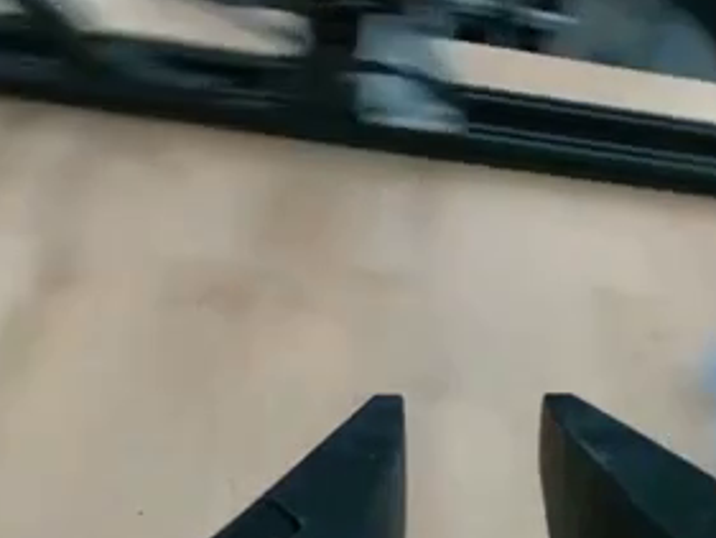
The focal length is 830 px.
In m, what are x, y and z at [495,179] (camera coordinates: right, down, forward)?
(0.091, -0.059, 0.542)

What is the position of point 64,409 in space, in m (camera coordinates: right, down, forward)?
(-0.125, 0.060, 0.355)

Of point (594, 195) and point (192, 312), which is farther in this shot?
point (594, 195)

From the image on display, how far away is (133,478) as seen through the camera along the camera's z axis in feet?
1.094

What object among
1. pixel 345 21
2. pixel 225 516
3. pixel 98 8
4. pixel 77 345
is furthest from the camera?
pixel 98 8

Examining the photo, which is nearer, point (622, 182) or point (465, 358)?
point (465, 358)

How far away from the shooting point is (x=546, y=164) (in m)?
0.552

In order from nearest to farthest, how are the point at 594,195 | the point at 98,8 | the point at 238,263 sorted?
the point at 238,263 → the point at 594,195 → the point at 98,8

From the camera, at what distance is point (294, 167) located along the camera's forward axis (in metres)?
0.518

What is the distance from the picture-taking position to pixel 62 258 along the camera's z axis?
424 mm

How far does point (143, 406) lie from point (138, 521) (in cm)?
5.7

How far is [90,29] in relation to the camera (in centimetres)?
51.1

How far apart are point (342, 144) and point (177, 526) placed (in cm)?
29.4

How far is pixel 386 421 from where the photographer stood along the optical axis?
9.4cm

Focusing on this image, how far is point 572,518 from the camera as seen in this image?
0.090 meters

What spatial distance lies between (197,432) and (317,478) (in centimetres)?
29.0

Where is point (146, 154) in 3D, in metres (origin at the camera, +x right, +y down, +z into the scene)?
(-0.127, -0.069, 0.505)

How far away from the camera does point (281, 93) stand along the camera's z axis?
537 millimetres

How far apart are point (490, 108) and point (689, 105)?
193 millimetres

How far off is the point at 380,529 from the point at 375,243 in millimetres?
401

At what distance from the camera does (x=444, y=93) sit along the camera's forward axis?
553 mm

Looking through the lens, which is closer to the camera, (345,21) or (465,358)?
(465,358)

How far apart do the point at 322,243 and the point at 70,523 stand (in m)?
0.207
